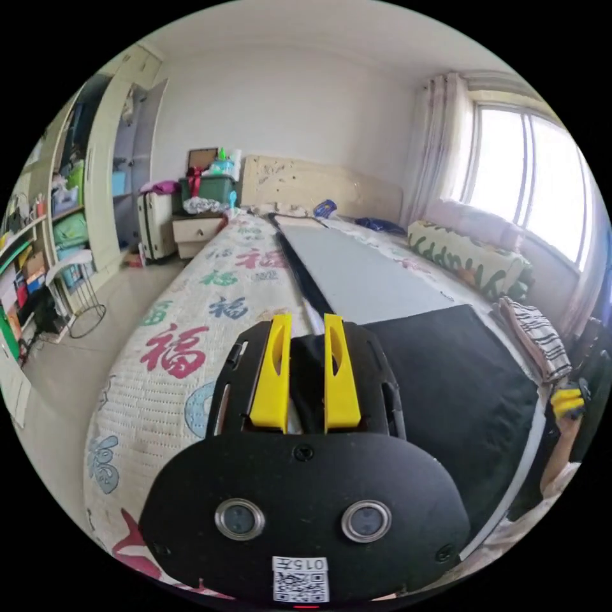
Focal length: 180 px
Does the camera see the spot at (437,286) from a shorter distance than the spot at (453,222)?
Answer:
yep
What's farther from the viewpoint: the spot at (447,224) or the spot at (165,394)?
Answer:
spot at (447,224)
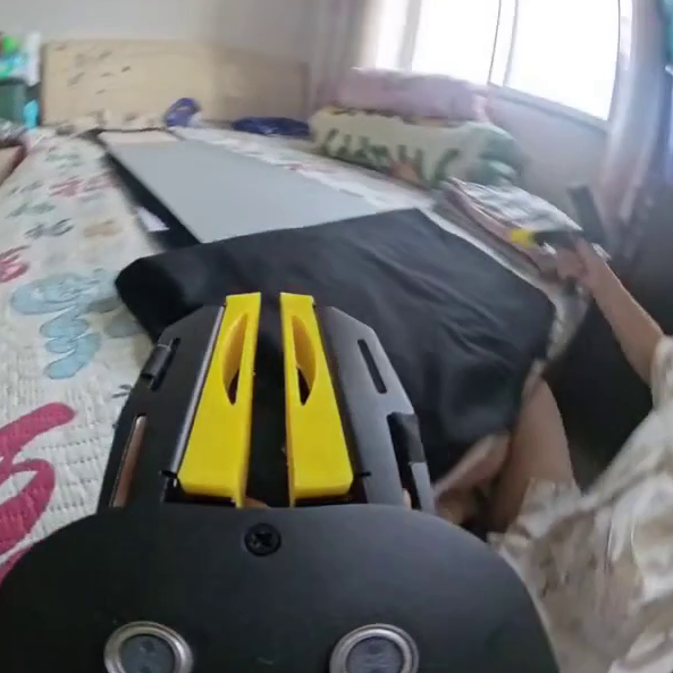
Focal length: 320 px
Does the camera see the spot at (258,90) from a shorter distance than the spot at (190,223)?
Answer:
nope
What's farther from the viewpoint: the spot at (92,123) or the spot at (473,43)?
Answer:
spot at (473,43)
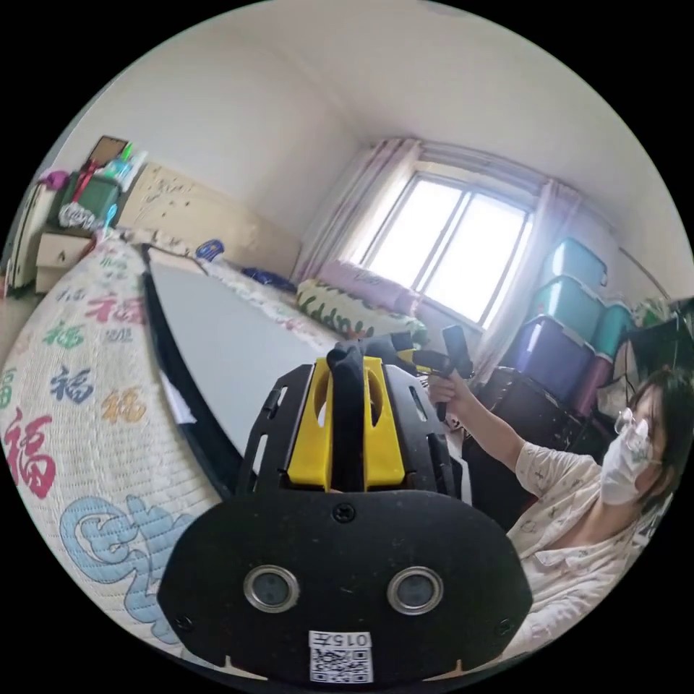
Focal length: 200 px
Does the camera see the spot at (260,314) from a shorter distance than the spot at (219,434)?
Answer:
nope
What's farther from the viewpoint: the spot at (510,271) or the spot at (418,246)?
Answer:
spot at (418,246)
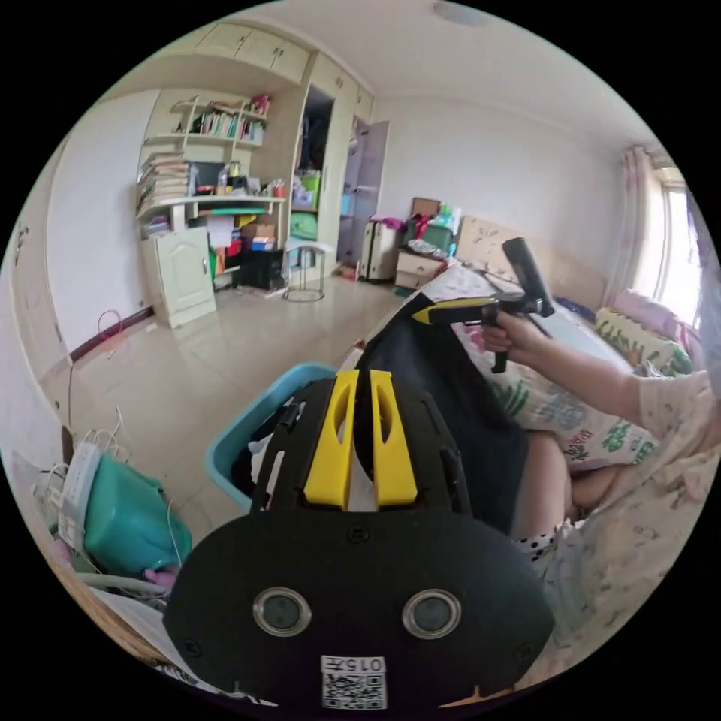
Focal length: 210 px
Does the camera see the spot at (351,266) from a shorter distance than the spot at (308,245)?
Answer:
nope
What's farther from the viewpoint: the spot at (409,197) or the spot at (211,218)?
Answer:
spot at (409,197)
